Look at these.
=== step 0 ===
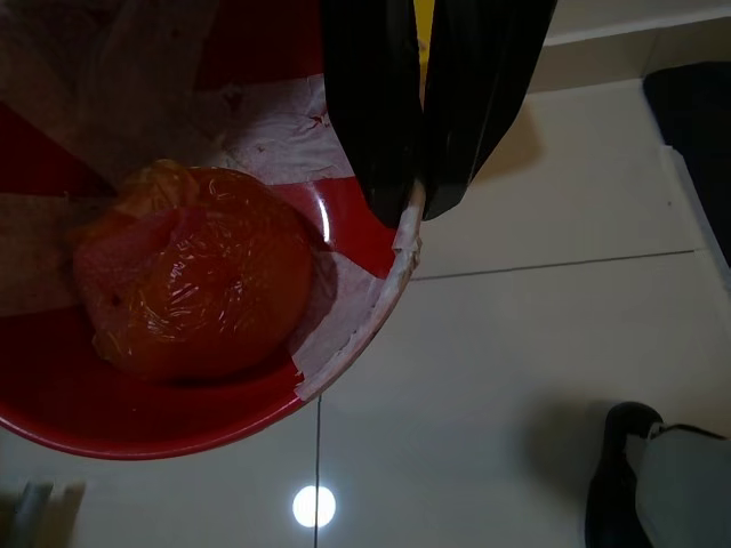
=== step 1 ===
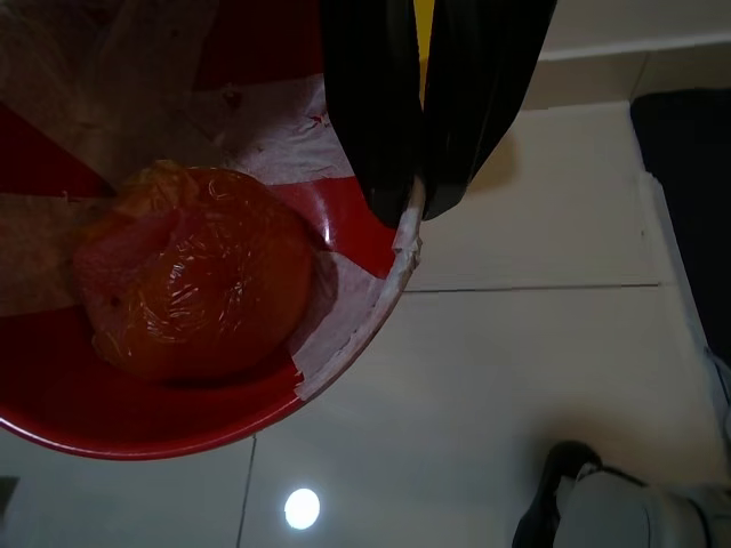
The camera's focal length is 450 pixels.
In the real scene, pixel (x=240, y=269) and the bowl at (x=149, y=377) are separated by 0.04 m, point to point.
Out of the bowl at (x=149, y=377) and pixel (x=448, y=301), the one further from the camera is pixel (x=448, y=301).
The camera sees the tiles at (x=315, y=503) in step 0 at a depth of 0.56 m.
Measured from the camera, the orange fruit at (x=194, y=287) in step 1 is 0.12 m away.
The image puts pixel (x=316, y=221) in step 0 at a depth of 0.15 m.
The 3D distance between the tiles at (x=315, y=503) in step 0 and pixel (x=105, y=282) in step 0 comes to 0.51 m.
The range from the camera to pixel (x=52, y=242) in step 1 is 0.14 m.
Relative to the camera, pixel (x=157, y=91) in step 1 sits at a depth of 0.15 m.
